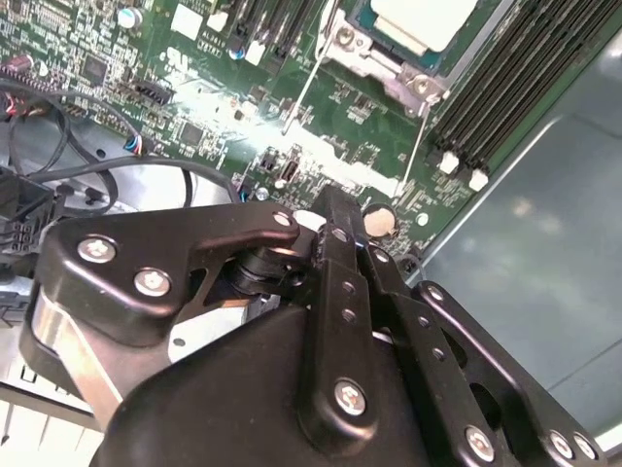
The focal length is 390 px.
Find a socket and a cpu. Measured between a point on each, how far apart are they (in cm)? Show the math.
Socket: pixel (362, 51), depth ≈ 19.0 cm
Cpu: pixel (417, 17), depth ≈ 18.0 cm
Gap in the image plane ≈ 2.7 cm
Depth gap = 19.0 - 18.0 = 1.0 cm
Total distance = √(gap in the image plane² + depth gap²) = √(2.7² + 1.0²) = 2.9 cm
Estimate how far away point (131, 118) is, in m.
0.217
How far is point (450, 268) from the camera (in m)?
0.227
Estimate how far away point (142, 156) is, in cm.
21.8
